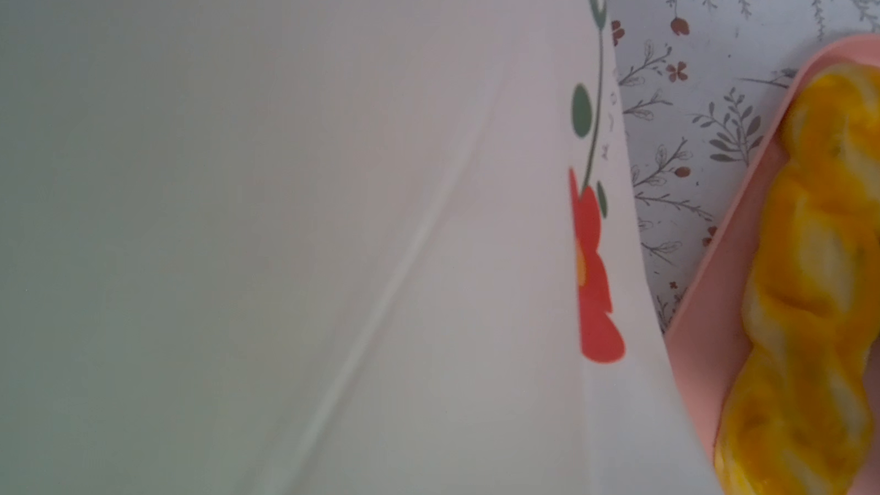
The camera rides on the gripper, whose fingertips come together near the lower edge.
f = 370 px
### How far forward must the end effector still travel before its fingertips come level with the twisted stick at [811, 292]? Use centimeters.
7.5 cm

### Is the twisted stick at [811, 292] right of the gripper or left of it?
right

